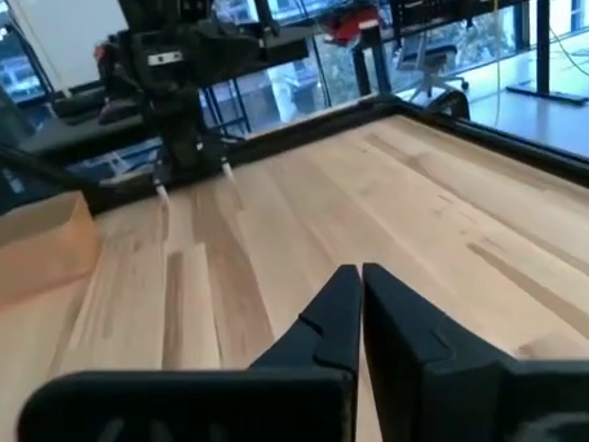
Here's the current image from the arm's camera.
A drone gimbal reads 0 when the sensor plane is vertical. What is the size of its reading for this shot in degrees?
28 deg
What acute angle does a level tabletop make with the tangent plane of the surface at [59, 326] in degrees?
0 deg
